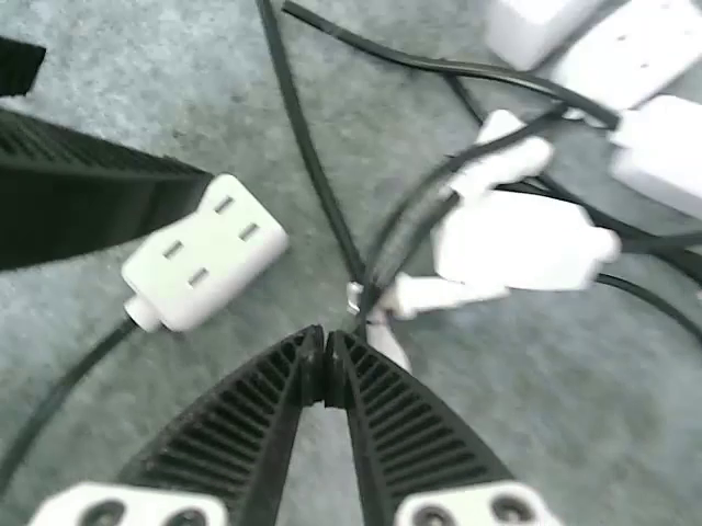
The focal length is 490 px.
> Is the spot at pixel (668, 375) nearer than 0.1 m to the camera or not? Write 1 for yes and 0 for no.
0
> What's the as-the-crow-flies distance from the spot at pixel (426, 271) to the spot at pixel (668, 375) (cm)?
9.5 cm
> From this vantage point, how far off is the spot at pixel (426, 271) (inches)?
7.2 in
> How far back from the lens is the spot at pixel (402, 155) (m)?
0.187 m
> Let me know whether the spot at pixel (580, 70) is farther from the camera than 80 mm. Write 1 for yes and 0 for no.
1
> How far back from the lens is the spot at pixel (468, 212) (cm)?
16.8 cm
